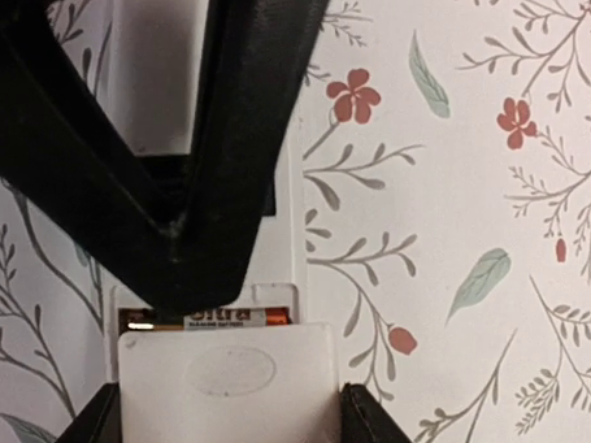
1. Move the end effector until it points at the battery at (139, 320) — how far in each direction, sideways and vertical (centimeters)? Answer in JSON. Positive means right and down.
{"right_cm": -2.5, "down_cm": -0.7}
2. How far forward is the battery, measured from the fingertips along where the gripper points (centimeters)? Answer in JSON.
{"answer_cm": 2.3}
